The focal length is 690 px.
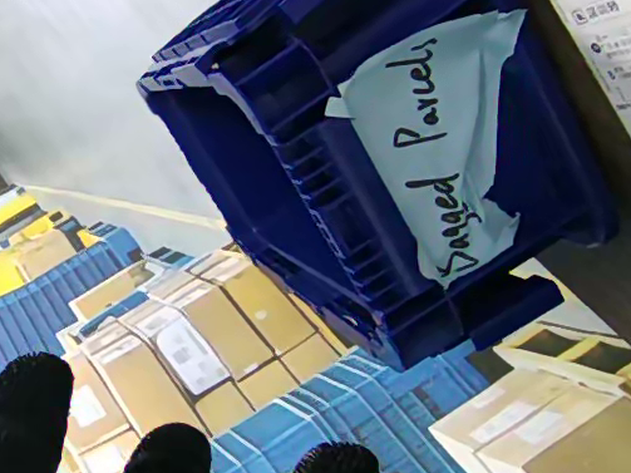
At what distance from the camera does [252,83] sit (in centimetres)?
34.8

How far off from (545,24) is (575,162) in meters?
0.069

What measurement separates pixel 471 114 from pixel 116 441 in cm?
35.4

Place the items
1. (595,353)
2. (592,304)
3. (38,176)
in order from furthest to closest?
(38,176)
(595,353)
(592,304)

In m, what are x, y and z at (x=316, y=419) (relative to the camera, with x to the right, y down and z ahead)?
(-0.001, 0.143, 0.555)

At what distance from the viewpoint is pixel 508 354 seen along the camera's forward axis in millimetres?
597

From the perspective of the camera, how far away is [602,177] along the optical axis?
40.6 cm

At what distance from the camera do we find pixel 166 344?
23.05 inches

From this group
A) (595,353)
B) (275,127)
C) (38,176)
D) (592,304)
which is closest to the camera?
(275,127)

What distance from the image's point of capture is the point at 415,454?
0.550 meters

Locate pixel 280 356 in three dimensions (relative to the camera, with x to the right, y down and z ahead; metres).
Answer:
(-0.030, 0.100, 0.586)

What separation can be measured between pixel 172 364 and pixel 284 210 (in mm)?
162

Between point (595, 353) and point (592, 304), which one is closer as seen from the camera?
point (592, 304)

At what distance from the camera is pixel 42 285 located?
0.613 metres

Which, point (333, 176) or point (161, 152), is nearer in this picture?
point (333, 176)

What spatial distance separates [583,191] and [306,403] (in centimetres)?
26.1

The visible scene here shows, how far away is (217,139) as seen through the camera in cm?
59.9

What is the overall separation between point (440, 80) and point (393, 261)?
0.301 ft

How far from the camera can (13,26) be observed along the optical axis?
2.605 ft

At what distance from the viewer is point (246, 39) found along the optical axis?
0.354 m

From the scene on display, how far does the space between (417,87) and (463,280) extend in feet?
0.334

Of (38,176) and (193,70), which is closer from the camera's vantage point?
(193,70)

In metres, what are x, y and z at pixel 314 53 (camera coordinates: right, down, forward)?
(-0.003, -0.088, 0.351)
